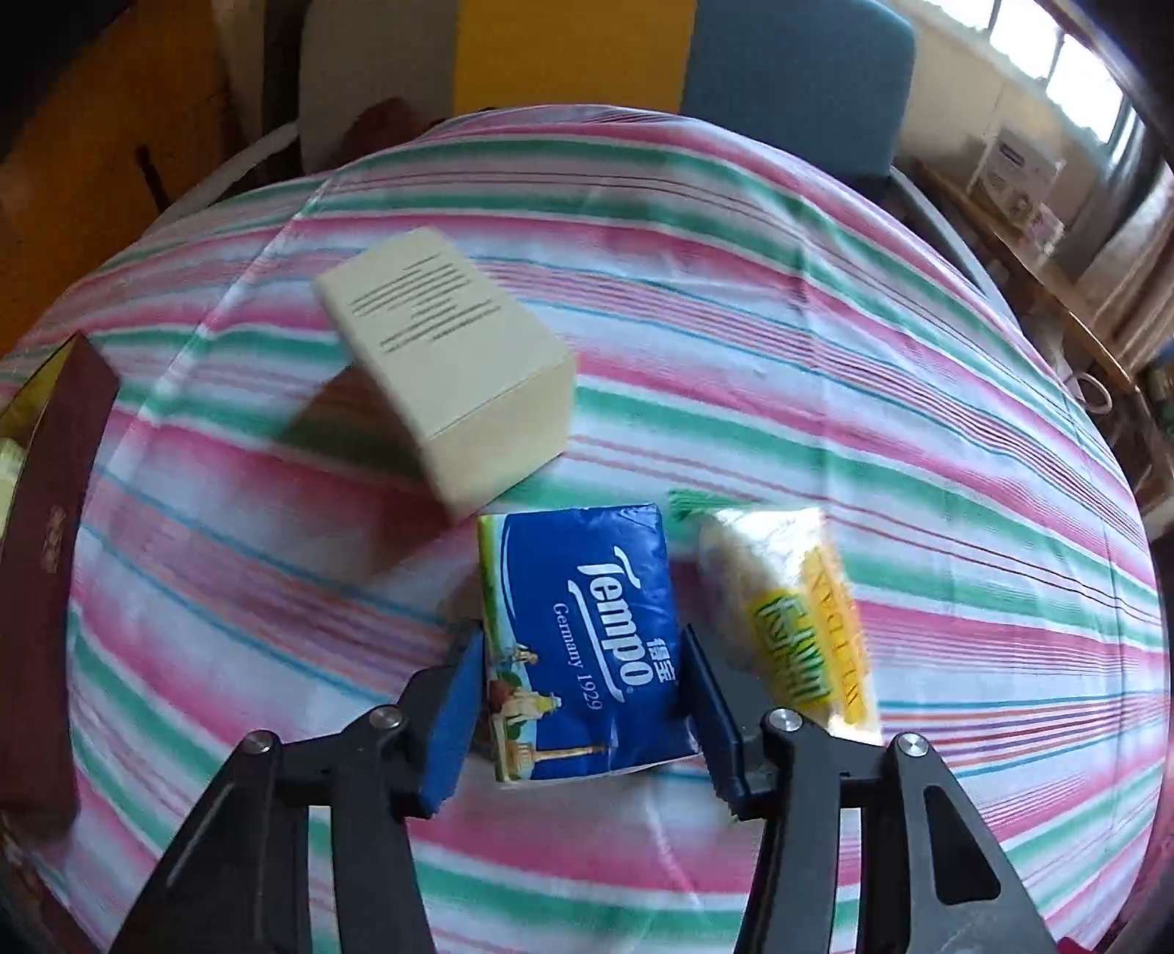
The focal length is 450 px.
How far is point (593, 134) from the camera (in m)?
0.197
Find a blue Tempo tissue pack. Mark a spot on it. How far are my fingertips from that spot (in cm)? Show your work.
Where the fingertips would meet: pixel (585, 622), depth ≈ 12.9 cm
Blue Tempo tissue pack: pixel (580, 632), depth ≈ 9.9 cm
Forward = object depth − fingertip depth = 9.9 − 12.9 = -3.0 cm
Right of the fingertips ≈ -0.1 cm
Down from the fingertips ≈ -0.6 cm
Total distance = √(forward² + right² + down²) = √((-3.0)² + (-0.1)² + (-0.6)²) = 3.1 cm
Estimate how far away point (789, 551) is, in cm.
11.4
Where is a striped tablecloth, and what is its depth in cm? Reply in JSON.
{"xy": [808, 353], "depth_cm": 17.6}
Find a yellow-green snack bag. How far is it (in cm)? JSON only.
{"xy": [793, 610], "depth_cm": 10.4}
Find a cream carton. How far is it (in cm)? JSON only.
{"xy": [448, 368], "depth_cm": 10.4}
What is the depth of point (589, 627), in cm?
10.0
